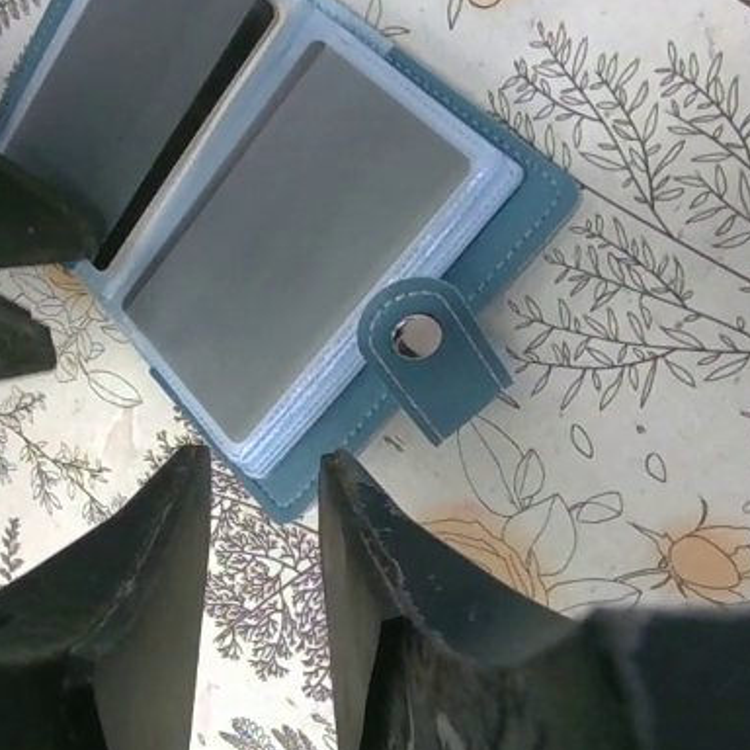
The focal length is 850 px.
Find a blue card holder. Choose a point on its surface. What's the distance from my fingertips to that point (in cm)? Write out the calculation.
Where the fingertips would meet: at (263, 469), depth ≈ 14.9 cm
Blue card holder: at (325, 208), depth ≈ 19.9 cm
Forward = object depth − fingertip depth = 19.9 − 14.9 = 5.0 cm
Right of the fingertips ≈ 1.4 cm
Down from the fingertips ≈ -5.5 cm
Total distance = √(forward² + right² + down²) = √(5.0² + 1.4² + (-5.5)²) = 7.6 cm
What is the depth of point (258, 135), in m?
0.21
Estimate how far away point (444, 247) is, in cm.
18.6
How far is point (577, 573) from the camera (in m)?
0.18
